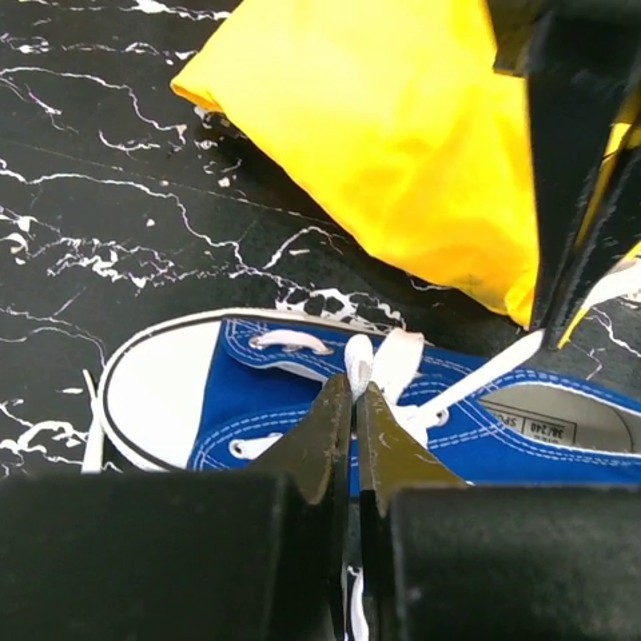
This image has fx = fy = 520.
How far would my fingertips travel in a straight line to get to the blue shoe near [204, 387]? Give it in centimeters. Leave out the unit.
10.3
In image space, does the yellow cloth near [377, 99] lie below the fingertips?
no
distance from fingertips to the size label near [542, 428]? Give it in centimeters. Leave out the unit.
13.5
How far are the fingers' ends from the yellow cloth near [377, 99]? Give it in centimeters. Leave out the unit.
20.1
